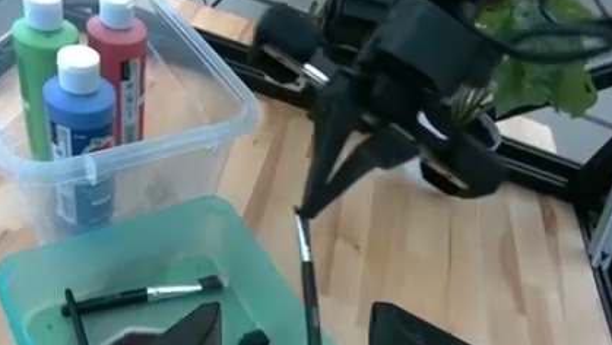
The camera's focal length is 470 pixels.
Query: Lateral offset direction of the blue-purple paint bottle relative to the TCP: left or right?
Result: left
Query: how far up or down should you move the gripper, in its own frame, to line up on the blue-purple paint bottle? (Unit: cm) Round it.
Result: up 4 cm
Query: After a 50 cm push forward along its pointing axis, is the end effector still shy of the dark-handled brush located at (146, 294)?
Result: no
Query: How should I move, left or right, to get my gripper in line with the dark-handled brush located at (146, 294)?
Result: left
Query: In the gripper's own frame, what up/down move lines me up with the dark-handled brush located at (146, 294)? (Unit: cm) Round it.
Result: down 12 cm
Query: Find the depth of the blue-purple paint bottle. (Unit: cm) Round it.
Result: around 33 cm
